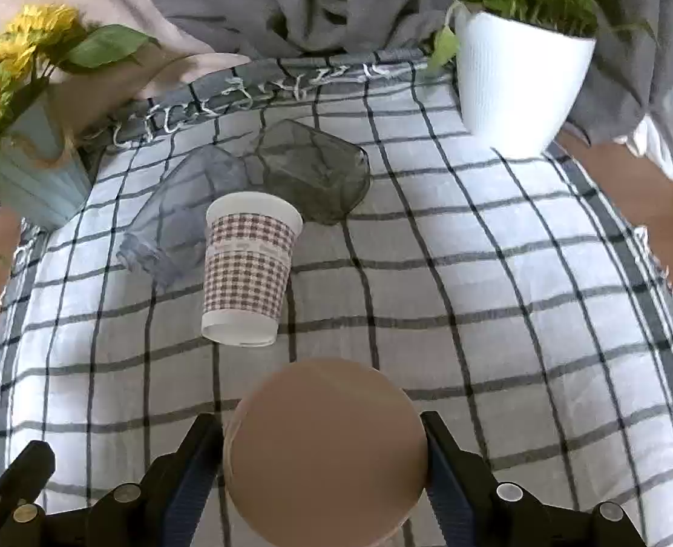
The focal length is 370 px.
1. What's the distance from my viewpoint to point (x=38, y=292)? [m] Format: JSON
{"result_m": 0.315}
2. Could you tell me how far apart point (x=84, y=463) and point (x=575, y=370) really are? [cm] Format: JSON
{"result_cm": 38.2}
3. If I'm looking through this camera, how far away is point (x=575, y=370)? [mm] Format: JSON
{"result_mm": 223}
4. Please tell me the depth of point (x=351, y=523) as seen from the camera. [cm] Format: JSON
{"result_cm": 7.5}
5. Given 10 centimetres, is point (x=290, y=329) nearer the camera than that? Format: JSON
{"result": false}
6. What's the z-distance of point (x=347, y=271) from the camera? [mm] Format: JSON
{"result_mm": 288}
